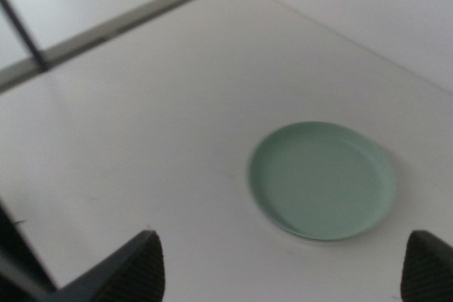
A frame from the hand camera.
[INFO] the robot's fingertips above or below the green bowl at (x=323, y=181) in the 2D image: below
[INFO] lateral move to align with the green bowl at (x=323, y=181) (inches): right: 2.8
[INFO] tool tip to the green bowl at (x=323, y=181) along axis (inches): 14.6
